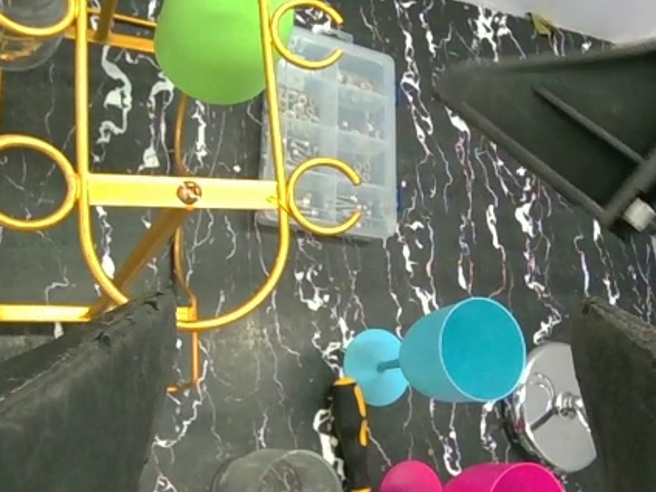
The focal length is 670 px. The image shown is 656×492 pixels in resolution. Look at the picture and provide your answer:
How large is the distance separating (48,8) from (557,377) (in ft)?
2.055

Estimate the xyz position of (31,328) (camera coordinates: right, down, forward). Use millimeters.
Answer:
(-227, 63, 536)

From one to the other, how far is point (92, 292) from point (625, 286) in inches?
25.76

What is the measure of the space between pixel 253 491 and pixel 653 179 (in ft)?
1.193

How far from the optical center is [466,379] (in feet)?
1.807

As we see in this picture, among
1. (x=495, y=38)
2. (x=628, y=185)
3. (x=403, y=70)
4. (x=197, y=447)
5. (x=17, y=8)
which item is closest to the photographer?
(x=628, y=185)

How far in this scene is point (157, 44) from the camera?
43.5cm

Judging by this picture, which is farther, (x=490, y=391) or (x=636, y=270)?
(x=636, y=270)

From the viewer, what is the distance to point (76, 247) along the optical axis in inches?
22.30

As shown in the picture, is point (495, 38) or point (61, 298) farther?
point (495, 38)

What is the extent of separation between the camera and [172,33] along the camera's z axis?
0.408 metres

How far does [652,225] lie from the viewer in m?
0.227

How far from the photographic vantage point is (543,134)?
9.15 inches

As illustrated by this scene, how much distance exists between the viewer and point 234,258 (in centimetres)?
62.5

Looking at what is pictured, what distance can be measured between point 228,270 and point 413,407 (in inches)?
9.02

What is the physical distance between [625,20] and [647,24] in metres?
0.050

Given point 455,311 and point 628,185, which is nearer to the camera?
point 628,185

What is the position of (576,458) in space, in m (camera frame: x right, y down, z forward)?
(0.277, 0.237, 0.730)

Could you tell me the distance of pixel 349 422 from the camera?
0.611 m

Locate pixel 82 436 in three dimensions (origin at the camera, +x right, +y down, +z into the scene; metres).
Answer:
(-0.038, 0.030, 0.108)

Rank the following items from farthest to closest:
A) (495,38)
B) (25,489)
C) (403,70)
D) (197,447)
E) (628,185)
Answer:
(495,38) > (403,70) > (197,447) > (628,185) > (25,489)

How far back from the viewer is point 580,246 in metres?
0.837

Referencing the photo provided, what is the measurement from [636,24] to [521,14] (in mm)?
191
